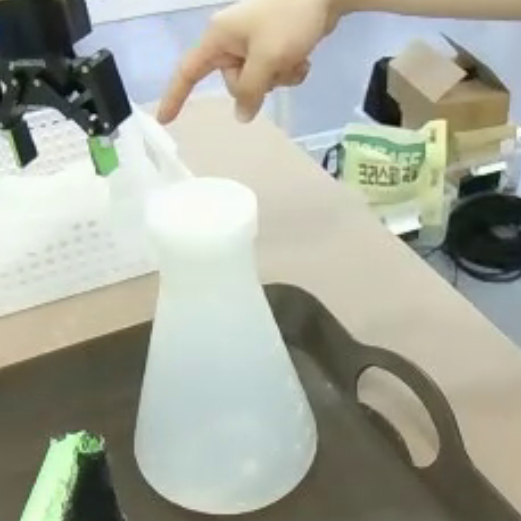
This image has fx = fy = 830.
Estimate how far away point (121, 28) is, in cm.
407.3
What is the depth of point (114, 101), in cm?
59.9
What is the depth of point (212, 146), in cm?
81.3
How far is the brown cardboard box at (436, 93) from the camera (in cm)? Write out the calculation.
Actual size ≈ 26.7 cm
Opposite edges: (401, 110), (490, 69)
Size in pixels = sqrt((490 - 401)^2 + (110 - 69)^2) = 98 px
Distance = focal length * actual size / size in pixels = 830 * 26.7 / 98 = 226.1 cm
